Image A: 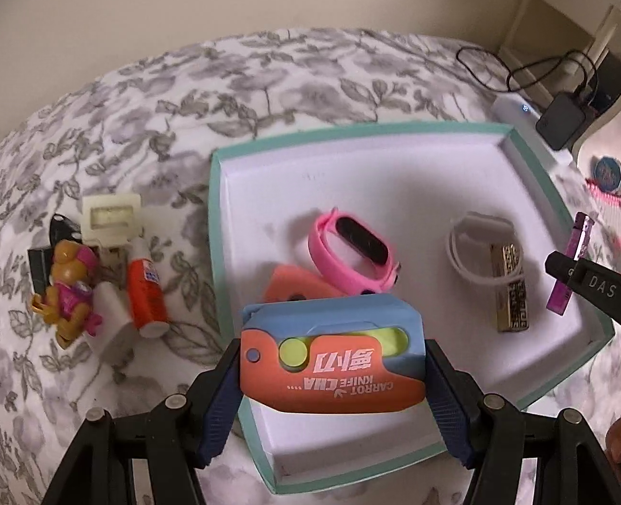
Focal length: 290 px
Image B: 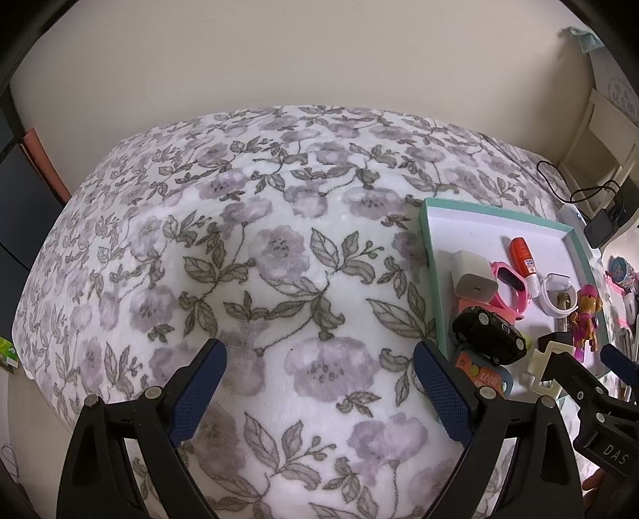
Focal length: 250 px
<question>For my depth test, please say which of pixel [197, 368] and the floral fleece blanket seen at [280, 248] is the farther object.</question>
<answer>The floral fleece blanket seen at [280, 248]</answer>
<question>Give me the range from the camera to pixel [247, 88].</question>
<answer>0.421 metres</answer>
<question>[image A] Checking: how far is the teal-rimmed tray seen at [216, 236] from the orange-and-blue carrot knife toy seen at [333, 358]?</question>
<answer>0.115 metres</answer>
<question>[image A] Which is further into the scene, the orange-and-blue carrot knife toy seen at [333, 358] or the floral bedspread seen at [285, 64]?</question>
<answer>The floral bedspread</answer>
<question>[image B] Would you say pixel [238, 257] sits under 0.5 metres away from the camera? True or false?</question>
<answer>True</answer>
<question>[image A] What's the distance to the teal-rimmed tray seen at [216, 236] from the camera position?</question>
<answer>0.178 metres</answer>
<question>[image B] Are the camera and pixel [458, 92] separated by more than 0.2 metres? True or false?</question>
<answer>True</answer>
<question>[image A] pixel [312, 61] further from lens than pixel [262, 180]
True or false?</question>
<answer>True</answer>
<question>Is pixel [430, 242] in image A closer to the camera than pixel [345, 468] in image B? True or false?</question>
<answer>False</answer>
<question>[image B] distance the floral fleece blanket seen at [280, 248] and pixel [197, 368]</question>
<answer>0.187 metres</answer>
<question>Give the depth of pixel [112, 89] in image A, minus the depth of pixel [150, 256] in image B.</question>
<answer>0.052 metres</answer>
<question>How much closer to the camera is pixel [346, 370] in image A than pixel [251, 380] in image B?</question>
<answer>0.096 metres</answer>
